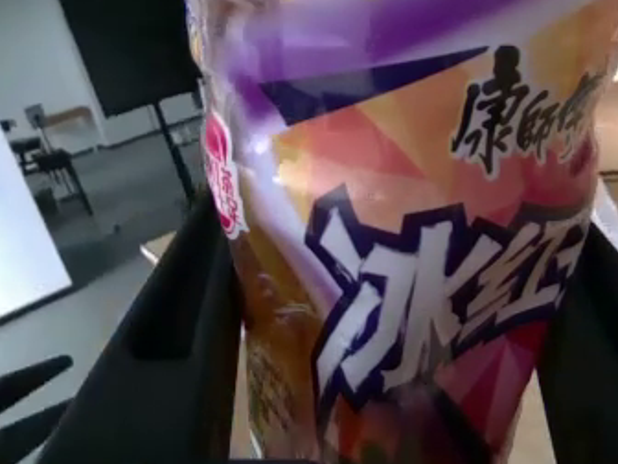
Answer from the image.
- point (446, 23) depth value: 6 cm
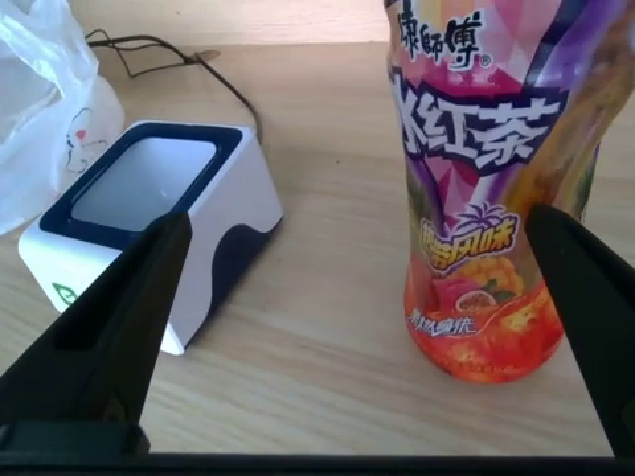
- the white barcode scanner at (143, 180) depth value: 24 cm
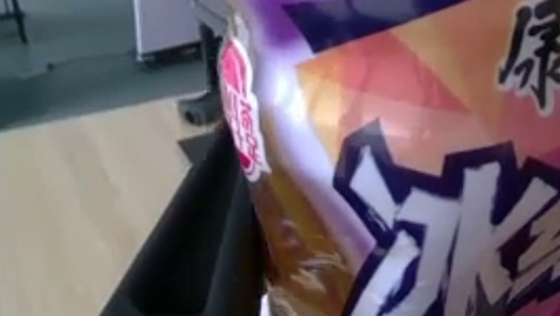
- the bottle at (481, 70) depth value: 7 cm
